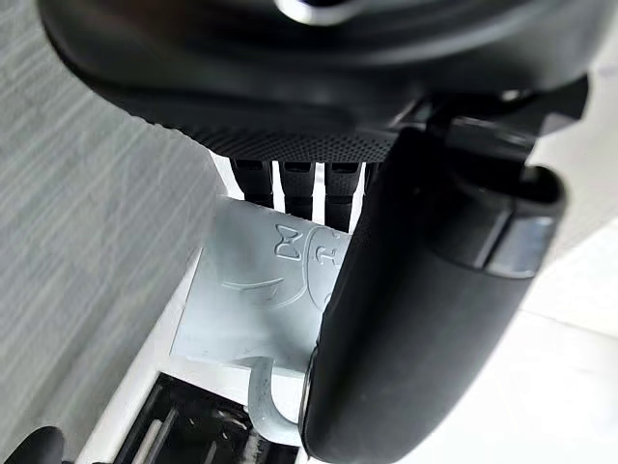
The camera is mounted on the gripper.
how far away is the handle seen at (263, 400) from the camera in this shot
9.9 centimeters

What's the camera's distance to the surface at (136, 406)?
104.1 centimeters

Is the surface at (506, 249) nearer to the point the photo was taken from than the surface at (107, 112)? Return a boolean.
True

